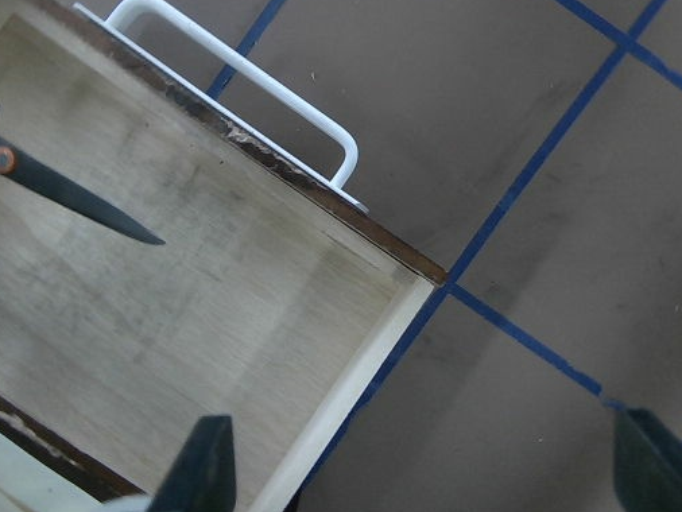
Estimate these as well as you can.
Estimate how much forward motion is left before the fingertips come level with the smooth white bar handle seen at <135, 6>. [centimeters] 22.2
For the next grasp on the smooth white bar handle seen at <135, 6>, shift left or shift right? left
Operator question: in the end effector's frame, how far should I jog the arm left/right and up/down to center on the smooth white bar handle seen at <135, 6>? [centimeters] left 15.3, up 15.0
